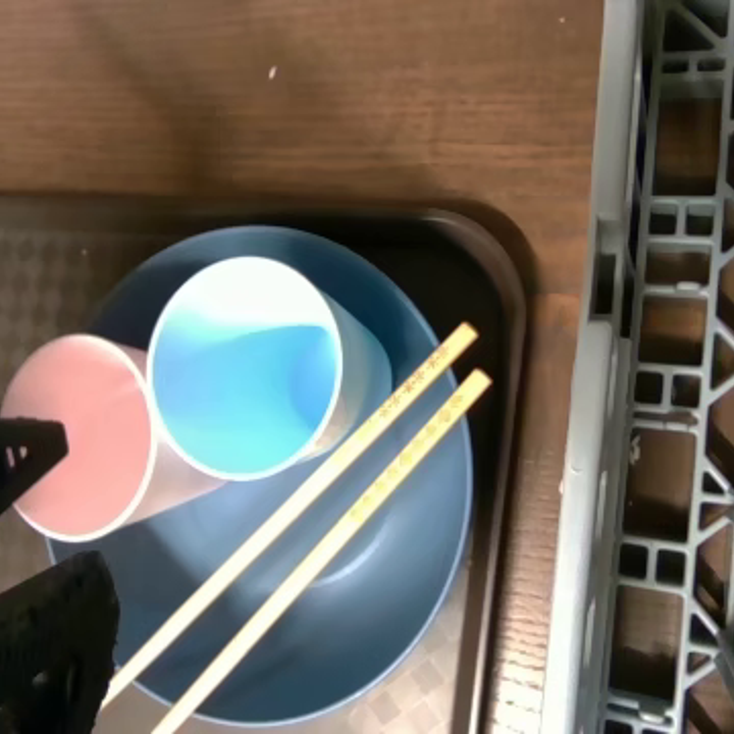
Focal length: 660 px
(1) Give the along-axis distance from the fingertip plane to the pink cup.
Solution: approximately 13.1 centimetres
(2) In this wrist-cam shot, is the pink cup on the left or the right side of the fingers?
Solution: left
